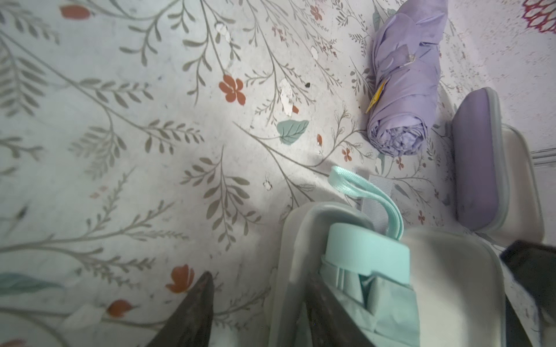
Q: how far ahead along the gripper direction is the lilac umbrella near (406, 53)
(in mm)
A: 135
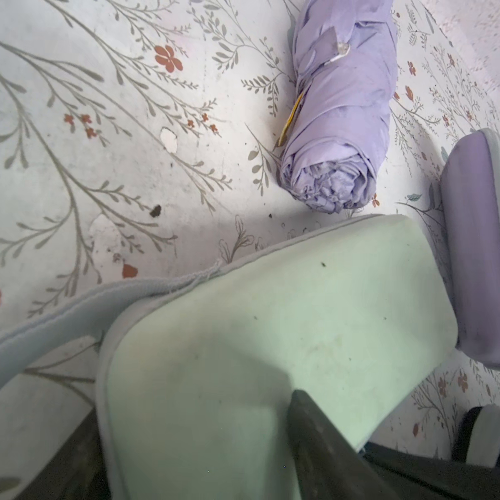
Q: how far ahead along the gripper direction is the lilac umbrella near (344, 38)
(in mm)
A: 119
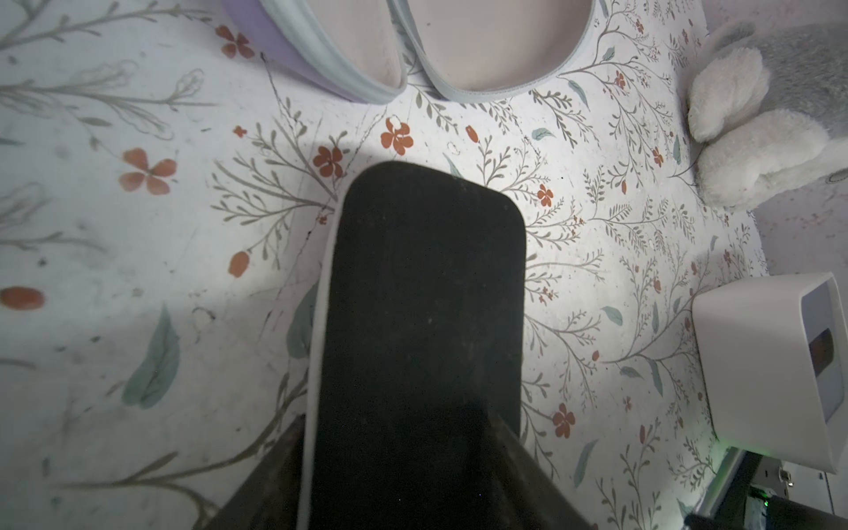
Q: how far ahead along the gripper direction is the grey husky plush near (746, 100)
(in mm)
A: 255
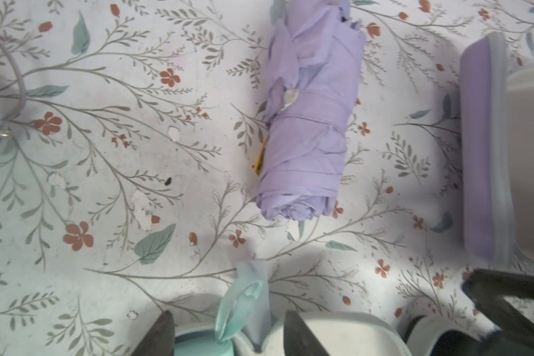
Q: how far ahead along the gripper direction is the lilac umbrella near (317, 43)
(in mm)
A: 107
